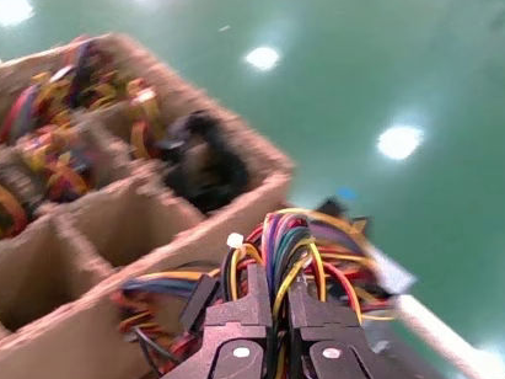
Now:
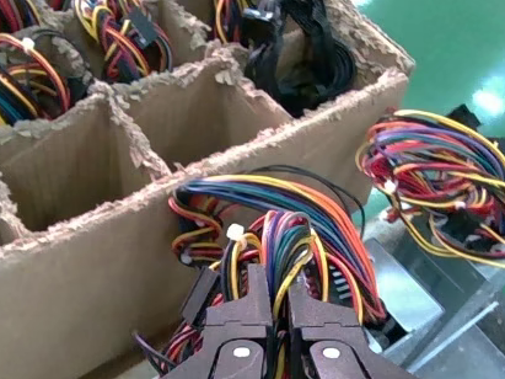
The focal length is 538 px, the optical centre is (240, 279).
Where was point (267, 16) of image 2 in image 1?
[177, 145]
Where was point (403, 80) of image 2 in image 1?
[287, 180]
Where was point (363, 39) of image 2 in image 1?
[251, 150]
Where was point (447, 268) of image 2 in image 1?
hidden
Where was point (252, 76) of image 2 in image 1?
[170, 186]
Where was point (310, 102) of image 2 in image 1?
[215, 203]
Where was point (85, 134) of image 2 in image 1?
[37, 249]
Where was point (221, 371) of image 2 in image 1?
on the gripper
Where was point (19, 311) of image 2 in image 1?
out of view
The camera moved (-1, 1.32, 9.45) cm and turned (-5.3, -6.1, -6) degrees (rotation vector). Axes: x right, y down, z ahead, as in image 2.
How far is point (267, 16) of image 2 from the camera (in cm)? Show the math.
Match in image 1: (177, 145)
Lens distortion: small
Corrected for the turn = (177, 145) rotated by (5.3, 6.1, 6) degrees = (251, 89)
Parallax in y = 89 - 16 = 73 px
Pixels from centre = 89 - 279 = -190 px
Depth = (focal length * move down - pixels from centre * move ahead) / parallax = (538 * 1.32 - (-190) * 9.45) / 73 = (710.16 - (-1795.5)) / 73 = 2505.66 / 73 = 34.3 cm
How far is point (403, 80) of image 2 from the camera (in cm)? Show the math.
Match in image 1: (287, 180)
Lens distortion: small
Corrected for the turn = (287, 180) rotated by (5.3, 6.1, 6) degrees = (360, 134)
Parallax in y = 134 - 80 = 54 px
Pixels from centre = 134 - 279 = -145 px
Depth = (focal length * move down - pixels from centre * move ahead) / parallax = (538 * 1.32 - (-145) * 9.45) / 54 = (710.16 - (-1370.25)) / 54 = 2080.41 / 54 = 38.5 cm
